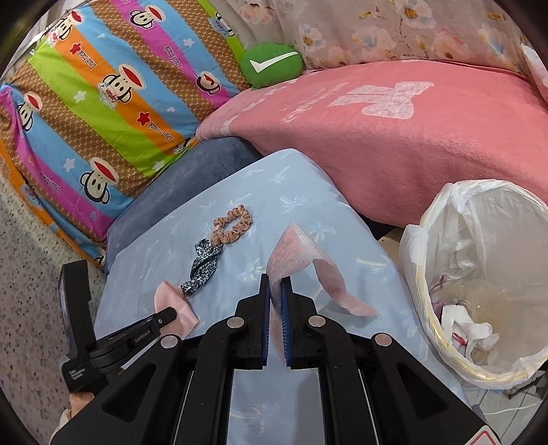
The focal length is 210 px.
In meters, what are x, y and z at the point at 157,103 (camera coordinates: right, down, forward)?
(-0.560, -0.601, 0.755)

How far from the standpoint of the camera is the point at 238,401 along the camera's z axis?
0.161m

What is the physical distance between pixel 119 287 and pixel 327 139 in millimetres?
606

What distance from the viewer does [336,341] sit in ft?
0.224

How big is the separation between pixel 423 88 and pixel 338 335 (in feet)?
1.860

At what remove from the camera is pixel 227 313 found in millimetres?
243

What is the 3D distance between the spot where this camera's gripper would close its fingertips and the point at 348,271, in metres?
0.113

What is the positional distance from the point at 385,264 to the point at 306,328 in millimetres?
158

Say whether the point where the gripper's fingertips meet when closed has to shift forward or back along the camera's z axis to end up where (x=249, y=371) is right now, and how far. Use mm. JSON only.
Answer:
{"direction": "forward", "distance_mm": 52}

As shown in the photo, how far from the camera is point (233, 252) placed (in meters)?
0.312

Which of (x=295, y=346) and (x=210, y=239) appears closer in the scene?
(x=295, y=346)

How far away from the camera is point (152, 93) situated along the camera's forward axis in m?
0.715

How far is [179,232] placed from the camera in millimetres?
427

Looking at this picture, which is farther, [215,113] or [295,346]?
[215,113]

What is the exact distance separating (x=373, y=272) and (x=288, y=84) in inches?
37.53

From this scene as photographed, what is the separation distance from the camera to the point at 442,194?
0.622ft

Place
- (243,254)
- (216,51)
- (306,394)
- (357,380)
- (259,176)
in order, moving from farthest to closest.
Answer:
1. (216,51)
2. (259,176)
3. (243,254)
4. (306,394)
5. (357,380)

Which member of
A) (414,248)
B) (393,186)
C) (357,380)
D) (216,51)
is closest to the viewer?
(357,380)

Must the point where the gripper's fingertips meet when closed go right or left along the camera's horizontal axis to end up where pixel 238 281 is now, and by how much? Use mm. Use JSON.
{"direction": "left", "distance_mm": 49}

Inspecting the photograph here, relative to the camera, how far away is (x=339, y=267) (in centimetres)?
22.1

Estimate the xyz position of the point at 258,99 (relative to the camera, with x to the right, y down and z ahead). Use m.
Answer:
(-0.076, -0.574, 0.806)

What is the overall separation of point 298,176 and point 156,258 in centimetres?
34.2

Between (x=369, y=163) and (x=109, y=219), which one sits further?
(x=109, y=219)

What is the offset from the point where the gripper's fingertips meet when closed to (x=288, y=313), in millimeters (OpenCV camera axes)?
(4, -1, -42)

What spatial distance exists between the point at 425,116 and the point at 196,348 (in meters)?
0.428

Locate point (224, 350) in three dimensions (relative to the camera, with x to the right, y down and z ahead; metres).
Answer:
(-0.017, 0.041, 0.063)

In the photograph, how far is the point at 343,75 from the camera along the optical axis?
2.051 ft
